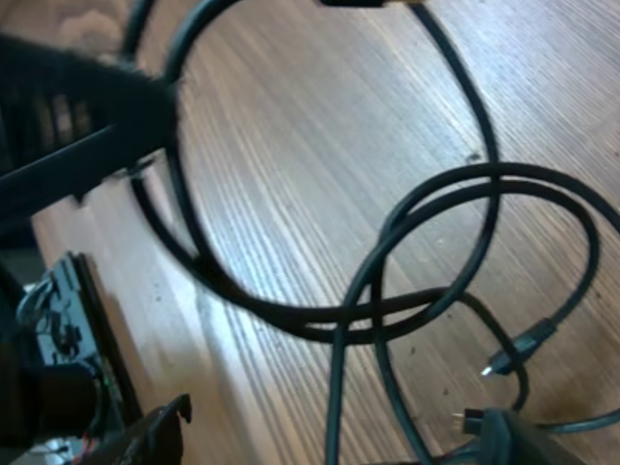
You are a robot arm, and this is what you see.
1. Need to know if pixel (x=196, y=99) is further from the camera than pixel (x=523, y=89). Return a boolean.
true
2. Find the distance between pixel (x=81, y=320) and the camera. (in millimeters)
477
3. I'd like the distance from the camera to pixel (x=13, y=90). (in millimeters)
115
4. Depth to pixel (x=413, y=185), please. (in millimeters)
357
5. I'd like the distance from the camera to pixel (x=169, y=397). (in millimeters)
440
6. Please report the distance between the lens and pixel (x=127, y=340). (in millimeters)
478
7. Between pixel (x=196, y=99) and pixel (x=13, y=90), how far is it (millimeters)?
387
